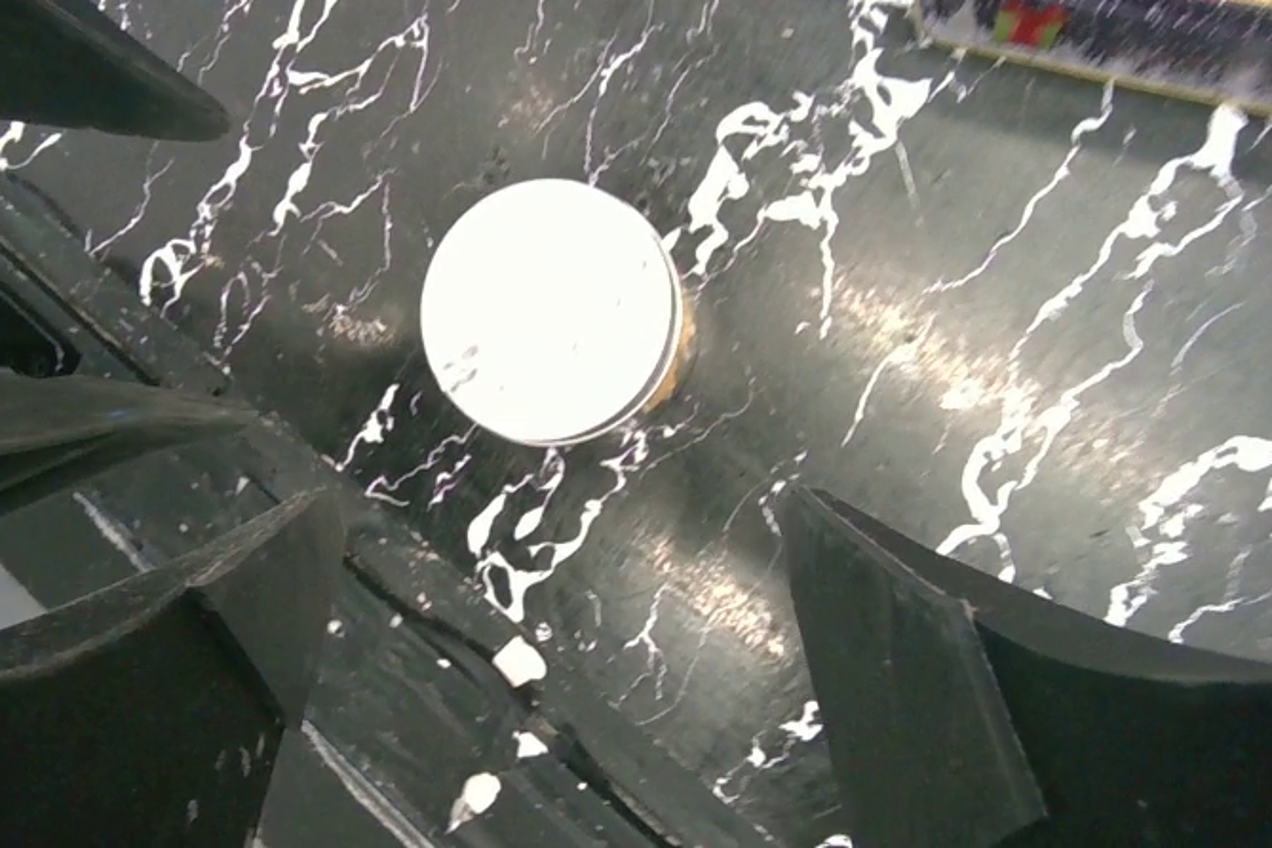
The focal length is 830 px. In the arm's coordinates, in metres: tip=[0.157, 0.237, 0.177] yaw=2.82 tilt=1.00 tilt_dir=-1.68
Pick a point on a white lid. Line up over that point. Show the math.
White lid: at (550, 305)
Where the gripper would land: (701, 491)
Error right in the image ~ -0.034 m
Error up in the image ~ 0.059 m
Image right, in the arm's axes = (cos(yaw), sin(yaw)) = (cos(2.82), sin(2.82)) = (-0.949, 0.316)
Image up, in the arm's axes = (-sin(yaw), cos(yaw)) = (-0.316, -0.949)
Move = error right * image right + error up * image up = -0.034 * (-0.949, 0.316) + 0.059 * (-0.316, -0.949) = (0.014, -0.067) m
Target = tip + move = (0.157, 0.237) + (0.014, -0.067) = (0.171, 0.170) m
Distance to move = sqrt(0.014**2 + (-0.067)**2) = 0.068 m
Lined up to begin with (within 0.02 m)? 0.068 >= 0.02, so no
